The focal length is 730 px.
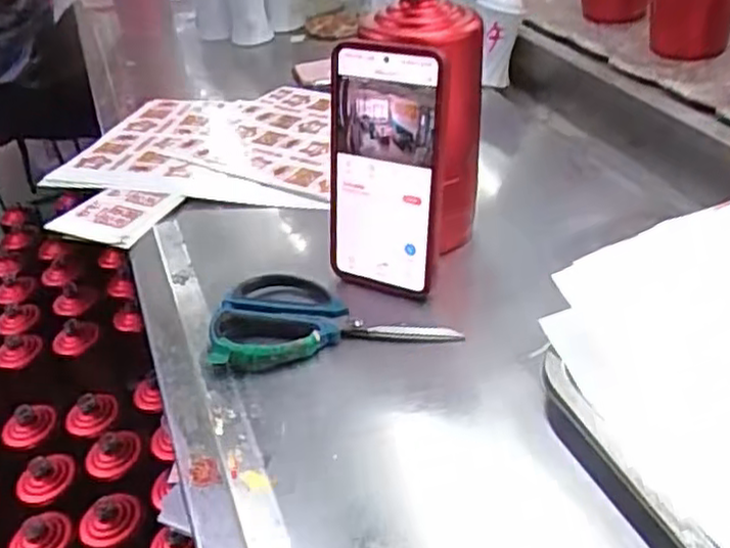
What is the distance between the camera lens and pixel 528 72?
88.0 cm

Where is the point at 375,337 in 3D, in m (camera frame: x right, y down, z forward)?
(0.007, 0.043, 0.490)

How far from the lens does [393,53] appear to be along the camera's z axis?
47.6 centimetres

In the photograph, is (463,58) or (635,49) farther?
(635,49)

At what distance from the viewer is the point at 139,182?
687 mm

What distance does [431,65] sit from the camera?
460 mm

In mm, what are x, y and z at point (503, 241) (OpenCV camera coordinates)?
(108, -25, 572)

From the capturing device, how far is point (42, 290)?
4.352 ft

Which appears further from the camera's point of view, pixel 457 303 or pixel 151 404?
pixel 151 404

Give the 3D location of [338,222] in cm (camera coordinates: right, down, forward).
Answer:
(-1.9, -3.8, 53.4)

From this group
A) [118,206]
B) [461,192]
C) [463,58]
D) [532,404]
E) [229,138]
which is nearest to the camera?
[532,404]

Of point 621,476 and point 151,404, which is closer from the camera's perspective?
point 621,476

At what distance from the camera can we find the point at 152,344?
19.24 inches

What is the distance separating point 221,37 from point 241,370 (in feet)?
2.515

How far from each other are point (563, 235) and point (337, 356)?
0.218m

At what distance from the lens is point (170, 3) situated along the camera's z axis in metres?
1.282

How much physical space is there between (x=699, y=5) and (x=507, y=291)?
17.36 inches

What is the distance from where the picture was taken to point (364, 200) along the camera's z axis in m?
0.517

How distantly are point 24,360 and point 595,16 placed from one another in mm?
1004

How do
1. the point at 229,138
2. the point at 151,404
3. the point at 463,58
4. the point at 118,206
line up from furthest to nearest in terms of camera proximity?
the point at 151,404 → the point at 229,138 → the point at 118,206 → the point at 463,58

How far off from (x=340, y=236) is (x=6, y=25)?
125.2 centimetres

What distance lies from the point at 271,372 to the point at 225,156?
1.072 feet

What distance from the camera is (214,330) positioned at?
49.0 centimetres
